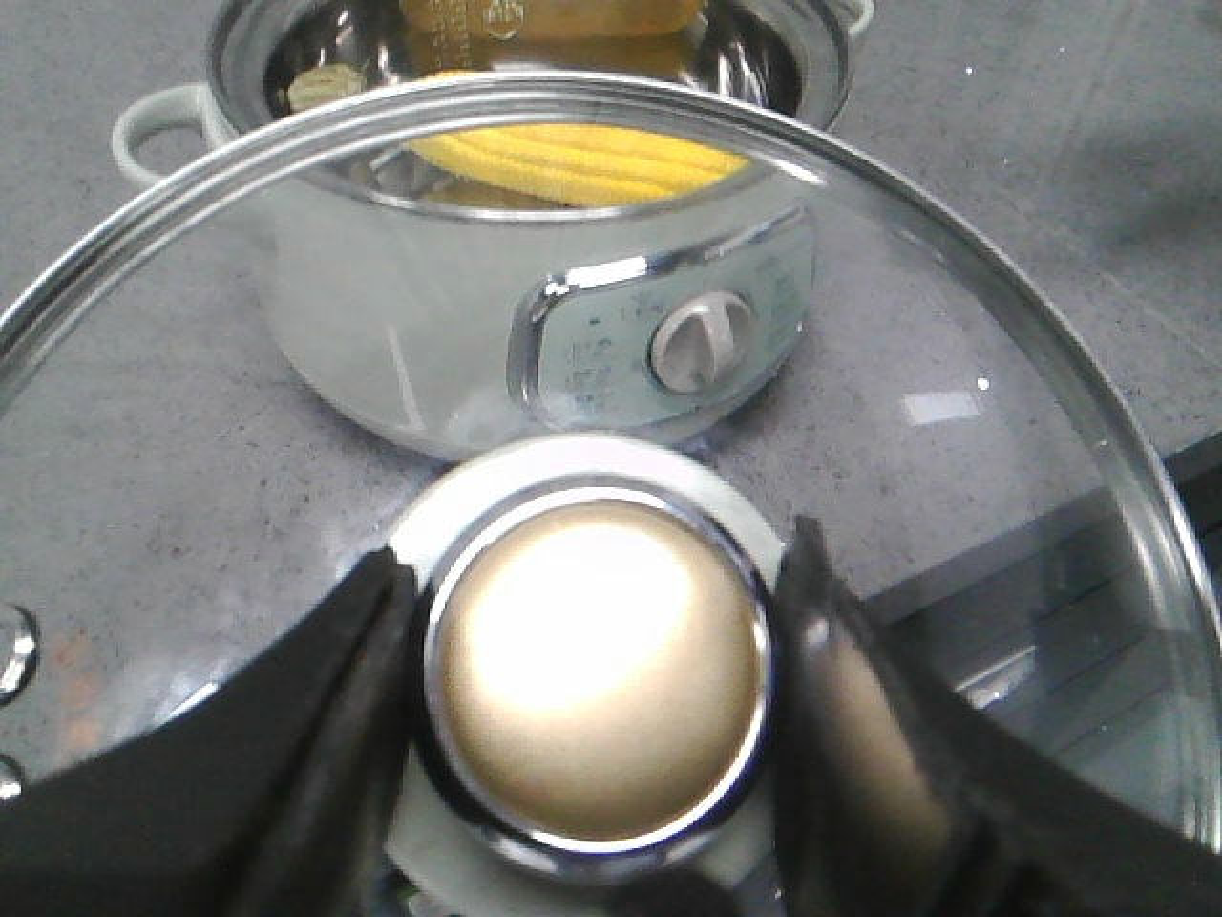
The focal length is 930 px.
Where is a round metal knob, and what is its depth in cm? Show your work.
Location: (701, 339)
Edges: (661, 382), (743, 300)
Size in pixels = √((743 - 661)² + (382 - 300)²) = 116 px
True size ≈ 4.1 cm
Distance from the camera = focal length × true size / size in pixels = 930 × 4.1 / 116 = 32.9 cm
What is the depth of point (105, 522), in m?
0.37
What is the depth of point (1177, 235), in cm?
51.8
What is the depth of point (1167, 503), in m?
0.20
